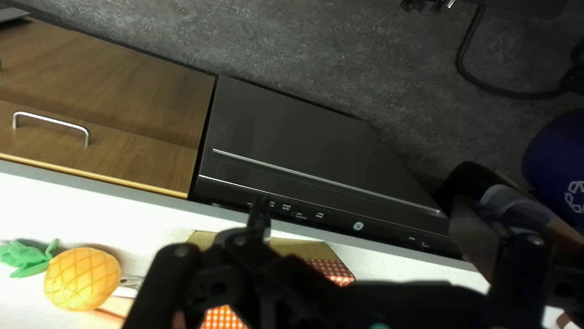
Is the separation between pixel column 378, row 76 and the camera under 2.5 meters?
Answer: Yes
Report the depth value at pixel column 435, row 26. Give it in meters.
Answer: About 1.31 meters
how far is it pixel column 190, row 44 to pixel column 174, row 124
Give it in meters.
Answer: About 0.57 meters
I'd like the distance from the camera to pixel column 499, row 262. Give it in meters.
Answer: About 0.10 meters
Quick one: depth of pixel column 504, row 109, in meters?
Answer: About 1.54 meters
Can you see whether pixel column 190, row 44 or pixel column 174, row 124 is farther from the camera?
Answer: Pixel column 190, row 44
how about pixel column 252, row 69, is it farther than 2.1 meters from the camera
Answer: No
